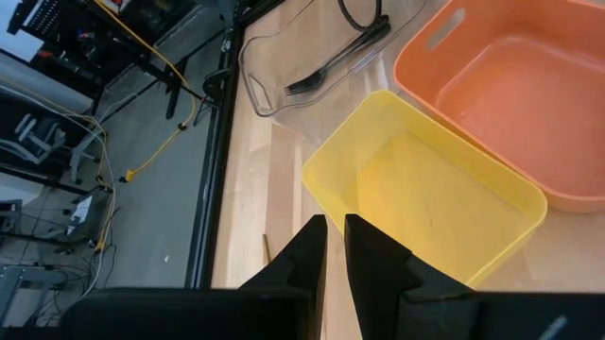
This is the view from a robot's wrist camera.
1. Give the range difference of the point at (157,227) relative to the yellow tray at (426,189). Answer in centimeters.
194.5
2. how far is the yellow tray at (426,189) from the point at (18,238) in real life
Answer in centimeters.
360.4
3. Camera-to-point at (573,40) range (centimeters)?
26.6
4. What's the camera's distance to the point at (385,15) (centimeters)?
43.1
5. Camera distance of the point at (18,238) (centimeters)?
267.9
6. Could you work out the distance between the point at (359,110) and the point at (113,272) (centimeters)?
271.0
7. How big is the depth gap between the point at (110,21) and the point at (359,110) (centimeters)?
164.1
